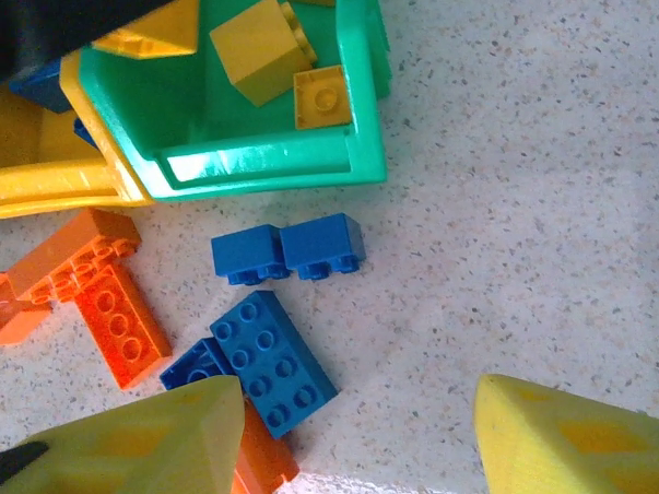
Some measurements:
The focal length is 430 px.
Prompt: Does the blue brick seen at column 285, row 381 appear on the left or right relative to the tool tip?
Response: left

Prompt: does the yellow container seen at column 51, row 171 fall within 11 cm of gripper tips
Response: nope

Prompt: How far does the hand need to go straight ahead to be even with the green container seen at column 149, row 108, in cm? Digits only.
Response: 13.9

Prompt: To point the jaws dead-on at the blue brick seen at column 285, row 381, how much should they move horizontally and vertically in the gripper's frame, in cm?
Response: left 3.2 / down 7.7

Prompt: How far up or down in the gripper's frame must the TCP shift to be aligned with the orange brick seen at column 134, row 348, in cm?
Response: down 8.6

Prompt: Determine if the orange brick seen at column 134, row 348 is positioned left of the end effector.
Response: yep

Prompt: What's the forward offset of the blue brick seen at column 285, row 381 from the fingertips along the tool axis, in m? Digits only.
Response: 0.081

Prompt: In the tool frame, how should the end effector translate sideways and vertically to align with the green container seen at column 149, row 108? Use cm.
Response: left 9.8 / up 3.8

